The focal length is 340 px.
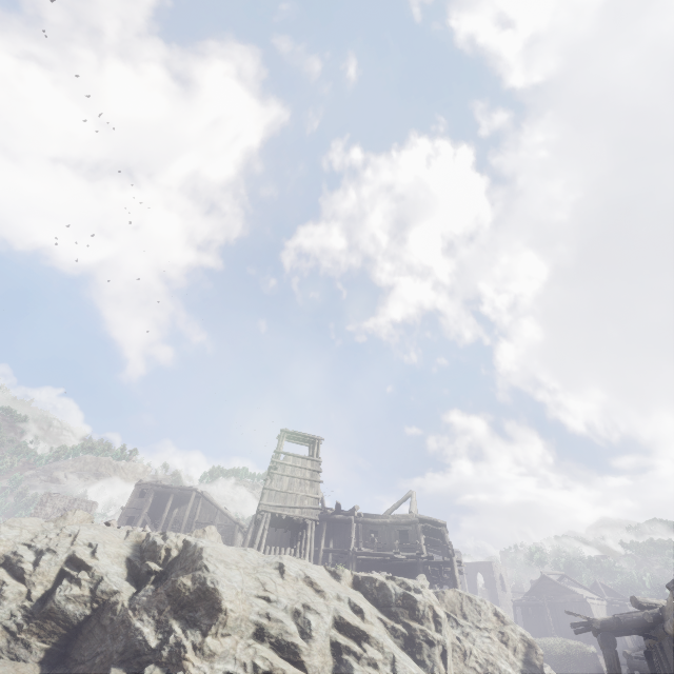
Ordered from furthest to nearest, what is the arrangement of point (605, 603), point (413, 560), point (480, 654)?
point (605, 603) → point (413, 560) → point (480, 654)

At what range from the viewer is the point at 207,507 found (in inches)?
1491

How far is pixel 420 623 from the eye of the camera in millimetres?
13438

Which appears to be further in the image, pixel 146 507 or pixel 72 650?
pixel 146 507

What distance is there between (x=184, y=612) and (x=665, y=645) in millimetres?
18745

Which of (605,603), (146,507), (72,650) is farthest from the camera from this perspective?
(605,603)

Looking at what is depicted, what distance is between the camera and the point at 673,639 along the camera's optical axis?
12.6 metres

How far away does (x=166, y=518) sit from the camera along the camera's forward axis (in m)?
37.0

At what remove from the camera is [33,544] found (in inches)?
468

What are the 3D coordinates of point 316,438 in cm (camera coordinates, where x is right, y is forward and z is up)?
(-150, 2459, -742)

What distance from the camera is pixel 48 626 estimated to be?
10.2 m

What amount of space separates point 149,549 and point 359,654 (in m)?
8.21

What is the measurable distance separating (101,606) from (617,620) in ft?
62.5

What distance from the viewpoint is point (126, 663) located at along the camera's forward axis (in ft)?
30.4

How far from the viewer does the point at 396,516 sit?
2747 cm

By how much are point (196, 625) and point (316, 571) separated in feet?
17.9

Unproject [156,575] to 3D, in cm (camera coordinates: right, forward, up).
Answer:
(-615, 1148, -812)

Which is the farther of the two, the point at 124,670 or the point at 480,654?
the point at 480,654

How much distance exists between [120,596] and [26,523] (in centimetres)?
535

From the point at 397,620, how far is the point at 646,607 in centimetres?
1013

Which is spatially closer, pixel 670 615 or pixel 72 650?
pixel 72 650

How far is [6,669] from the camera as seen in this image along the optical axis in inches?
373

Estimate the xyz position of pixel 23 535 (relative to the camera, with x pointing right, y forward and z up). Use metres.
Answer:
(-11.40, 12.27, -7.23)
